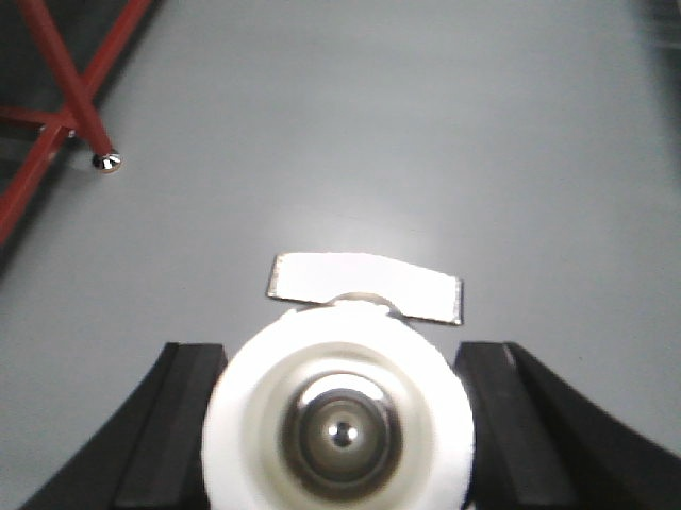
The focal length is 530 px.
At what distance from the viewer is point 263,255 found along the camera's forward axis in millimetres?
1363

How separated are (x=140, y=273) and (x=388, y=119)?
0.856 metres

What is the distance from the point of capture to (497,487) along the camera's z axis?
0.349 feet

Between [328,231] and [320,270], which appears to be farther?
[328,231]

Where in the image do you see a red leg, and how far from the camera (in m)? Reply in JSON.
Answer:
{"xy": [66, 75], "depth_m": 1.230}

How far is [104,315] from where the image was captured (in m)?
1.271

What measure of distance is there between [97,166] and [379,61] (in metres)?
0.953

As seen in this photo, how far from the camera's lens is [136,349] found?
1.227 m

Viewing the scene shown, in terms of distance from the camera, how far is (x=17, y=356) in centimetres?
122.0

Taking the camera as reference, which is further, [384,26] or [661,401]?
[384,26]

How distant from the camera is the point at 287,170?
1.516 meters

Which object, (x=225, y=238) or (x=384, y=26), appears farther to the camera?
(x=384, y=26)

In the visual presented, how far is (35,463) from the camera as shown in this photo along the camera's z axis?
3.598ft

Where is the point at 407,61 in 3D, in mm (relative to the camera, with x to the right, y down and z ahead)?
(226, -599, 1788)

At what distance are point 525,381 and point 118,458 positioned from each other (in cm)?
9.5

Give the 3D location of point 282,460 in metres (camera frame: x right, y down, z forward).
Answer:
(-0.012, 0.049, 0.115)

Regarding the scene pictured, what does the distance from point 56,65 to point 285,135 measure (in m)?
0.620

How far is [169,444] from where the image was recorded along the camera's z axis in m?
0.113
